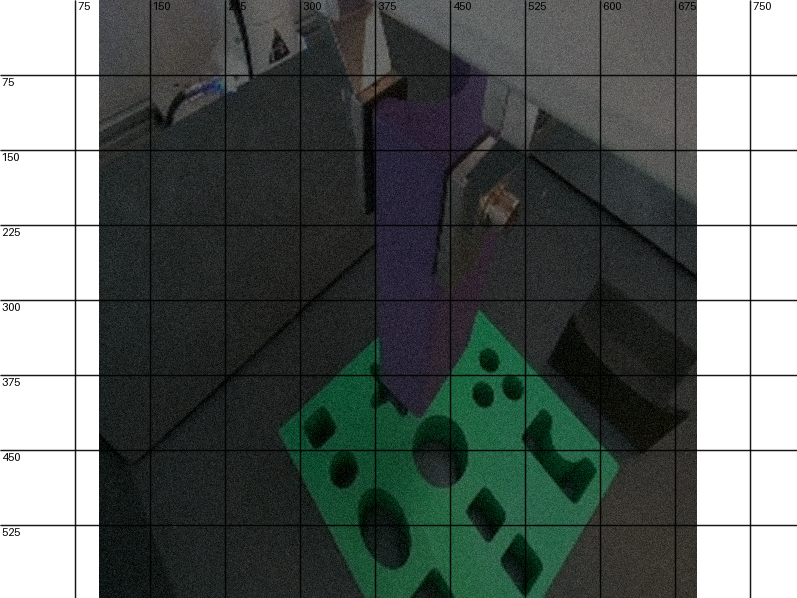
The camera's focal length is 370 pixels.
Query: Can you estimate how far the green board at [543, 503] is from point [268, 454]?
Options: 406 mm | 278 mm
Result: 278 mm
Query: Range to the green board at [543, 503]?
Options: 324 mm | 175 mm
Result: 324 mm
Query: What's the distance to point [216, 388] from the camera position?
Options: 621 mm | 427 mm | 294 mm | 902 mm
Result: 427 mm
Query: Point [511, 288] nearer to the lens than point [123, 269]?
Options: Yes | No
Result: No
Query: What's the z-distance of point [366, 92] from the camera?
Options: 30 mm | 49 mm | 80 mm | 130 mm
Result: 130 mm
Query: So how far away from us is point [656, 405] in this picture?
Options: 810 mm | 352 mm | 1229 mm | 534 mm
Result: 352 mm
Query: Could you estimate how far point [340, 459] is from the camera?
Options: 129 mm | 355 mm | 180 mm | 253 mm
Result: 355 mm
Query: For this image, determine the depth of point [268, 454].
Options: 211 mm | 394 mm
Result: 394 mm
